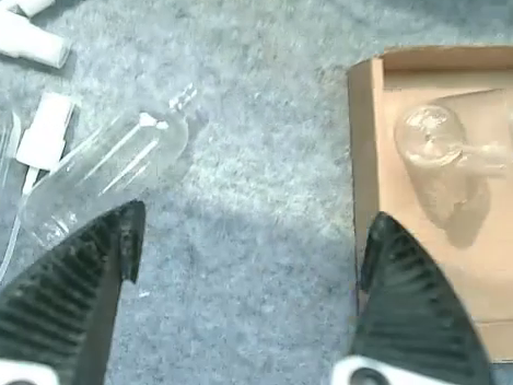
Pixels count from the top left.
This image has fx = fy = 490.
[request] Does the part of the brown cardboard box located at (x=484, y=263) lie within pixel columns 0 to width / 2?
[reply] No.
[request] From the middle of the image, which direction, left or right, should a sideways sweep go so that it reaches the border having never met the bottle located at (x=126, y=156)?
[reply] Right.
